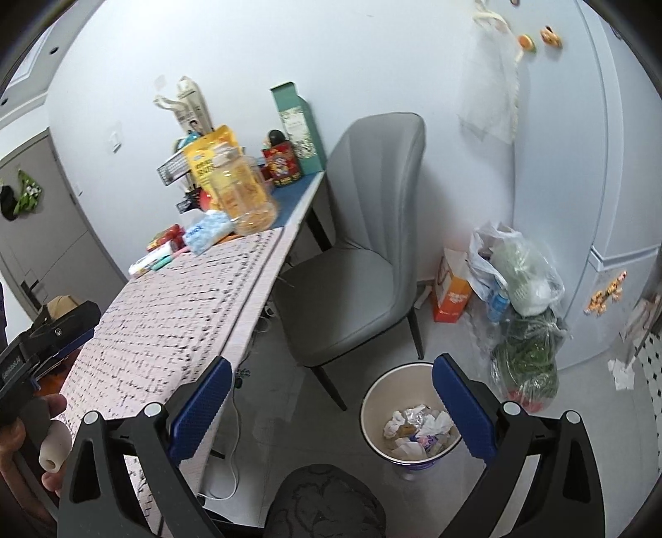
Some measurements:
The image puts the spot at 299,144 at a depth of 783 mm.
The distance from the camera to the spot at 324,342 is 669 mm.
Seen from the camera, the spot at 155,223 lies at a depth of 1210 mm.
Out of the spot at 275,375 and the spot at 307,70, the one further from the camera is the spot at 275,375.
